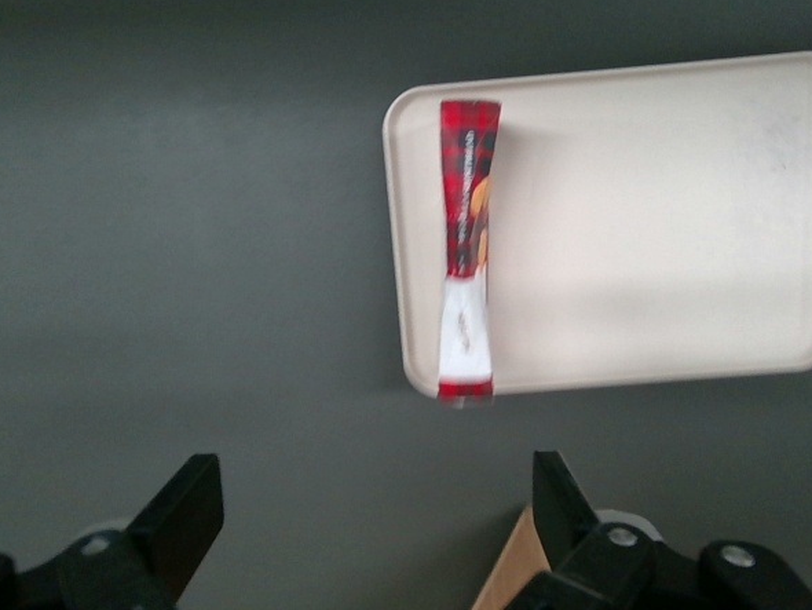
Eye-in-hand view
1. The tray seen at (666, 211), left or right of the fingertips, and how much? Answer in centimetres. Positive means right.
23.0
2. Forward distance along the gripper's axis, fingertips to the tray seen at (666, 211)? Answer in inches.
12.0
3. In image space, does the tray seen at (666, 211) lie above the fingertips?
yes
